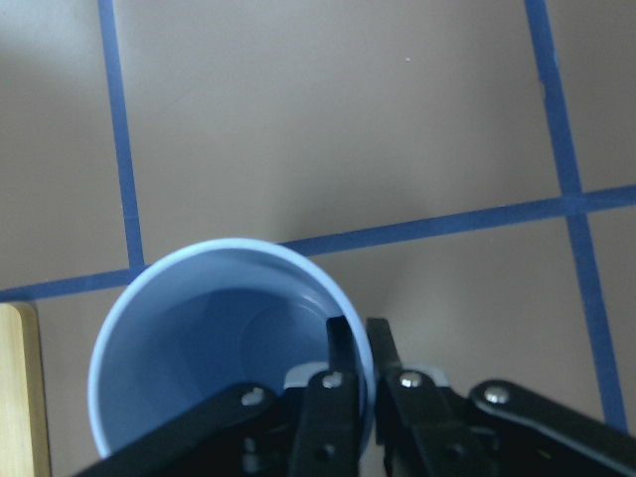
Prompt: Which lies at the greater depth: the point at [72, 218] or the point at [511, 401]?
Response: It's the point at [72, 218].

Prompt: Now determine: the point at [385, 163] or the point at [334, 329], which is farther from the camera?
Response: It would be the point at [385, 163].

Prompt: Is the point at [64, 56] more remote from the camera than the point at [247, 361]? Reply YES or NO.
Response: YES.

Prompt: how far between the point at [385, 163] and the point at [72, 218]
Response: Close to 19 cm.

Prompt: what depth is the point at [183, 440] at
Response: The camera is 9 cm from the point at [183, 440].

